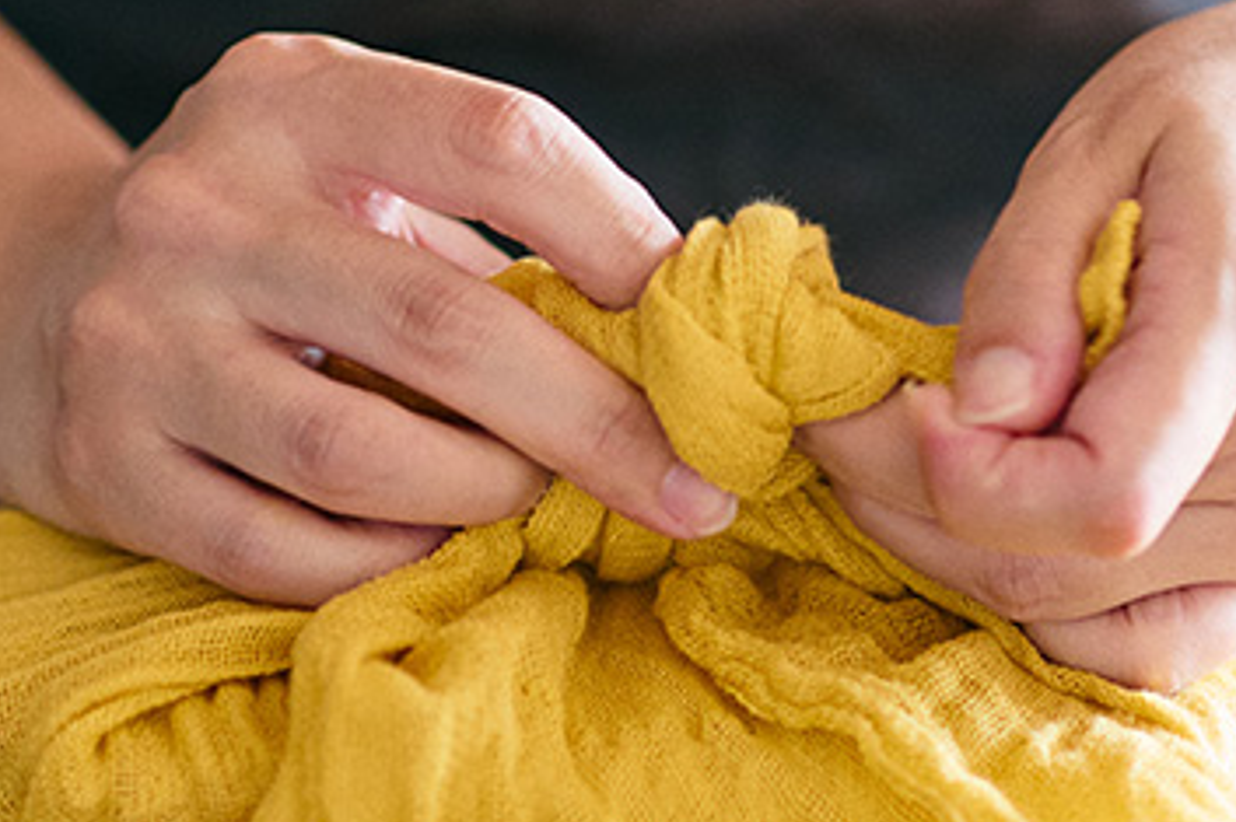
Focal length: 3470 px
What's the camera's distance to the fabric knot? Reply in plain English.
The fabric knot sits 48.5 centimeters from the camera.
Width of the fabric knot please. Reply in plain English.
The fabric knot is approximately 4.1 centimeters in width.
